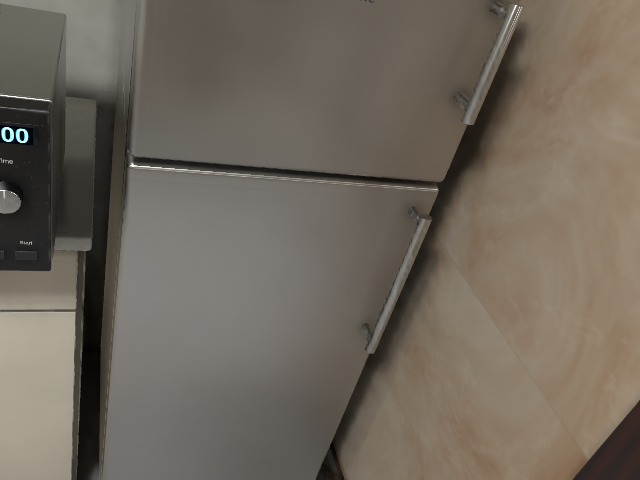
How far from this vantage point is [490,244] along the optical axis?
112.3 centimetres

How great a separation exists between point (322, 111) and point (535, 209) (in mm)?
400

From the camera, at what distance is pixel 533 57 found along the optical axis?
103.2 cm

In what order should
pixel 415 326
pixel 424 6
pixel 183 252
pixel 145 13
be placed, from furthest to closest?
pixel 415 326, pixel 183 252, pixel 424 6, pixel 145 13

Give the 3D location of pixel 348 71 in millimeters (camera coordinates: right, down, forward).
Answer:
(43, -253, 896)

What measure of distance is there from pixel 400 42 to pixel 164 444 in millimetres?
992

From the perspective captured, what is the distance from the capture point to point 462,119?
0.943 metres

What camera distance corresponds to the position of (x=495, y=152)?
3.672 ft

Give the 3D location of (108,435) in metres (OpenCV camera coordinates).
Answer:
(-0.449, 0.415, 1.269)

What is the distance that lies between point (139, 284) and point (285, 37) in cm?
49.1

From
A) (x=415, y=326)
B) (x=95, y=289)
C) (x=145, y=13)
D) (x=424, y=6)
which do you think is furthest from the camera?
(x=95, y=289)

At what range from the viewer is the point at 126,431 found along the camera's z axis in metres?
1.274

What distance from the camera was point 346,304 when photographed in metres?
1.213

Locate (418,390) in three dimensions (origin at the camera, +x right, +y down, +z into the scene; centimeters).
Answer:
(22.1, 33.8, 134.4)

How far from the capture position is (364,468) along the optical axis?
1.584 metres

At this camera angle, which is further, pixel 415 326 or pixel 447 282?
pixel 415 326

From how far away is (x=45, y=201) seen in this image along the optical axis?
0.852 meters

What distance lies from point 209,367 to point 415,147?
605 mm

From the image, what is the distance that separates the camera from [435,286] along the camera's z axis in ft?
4.247

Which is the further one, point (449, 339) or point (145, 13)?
point (449, 339)

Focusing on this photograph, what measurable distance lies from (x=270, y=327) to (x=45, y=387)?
0.489 meters

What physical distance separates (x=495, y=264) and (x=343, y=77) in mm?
459

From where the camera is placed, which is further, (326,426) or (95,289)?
(95,289)
